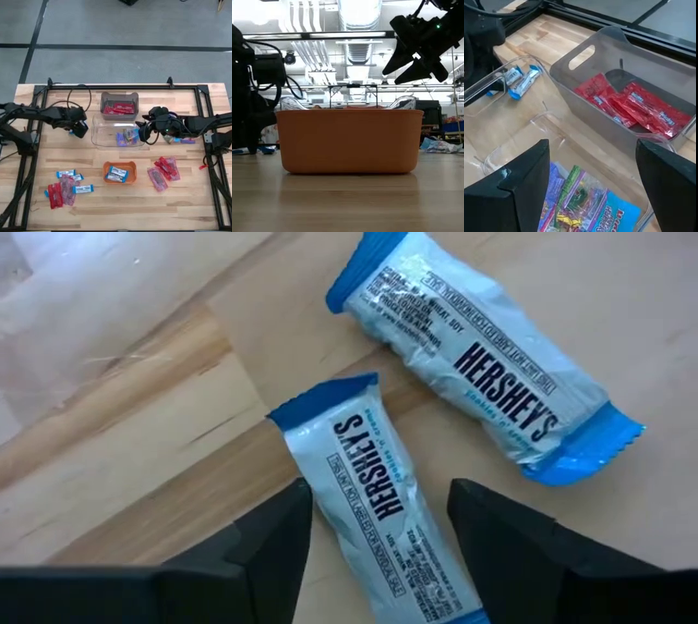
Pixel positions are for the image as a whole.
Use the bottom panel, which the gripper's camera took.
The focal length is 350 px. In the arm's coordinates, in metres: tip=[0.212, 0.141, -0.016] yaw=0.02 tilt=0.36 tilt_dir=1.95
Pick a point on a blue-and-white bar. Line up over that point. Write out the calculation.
Blue-and-white bar: at (381, 494)
Spot straight below the gripper: (384, 493)
Error right in the image ~ 0.000 m
Error up in the image ~ 0.002 m
Image right, in the arm's axes = (cos(yaw), sin(yaw)) = (cos(0.02), sin(0.02)) = (1.000, 0.020)
Image up, in the arm's axes = (-sin(yaw), cos(yaw)) = (-0.020, 1.000)
Move = error right * image right + error up * image up = 0.000 * (1.000, 0.020) + 0.002 * (-0.020, 1.000) = (0.000, 0.002) m
Goal = tip + move = (0.212, 0.141) + (0.000, 0.002) = (0.212, 0.143) m
Length of the move = sqrt(0.000**2 + 0.002**2) = 0.002 m
Already lined up (within 0.02 m)? 0.002 < 0.02, so yes
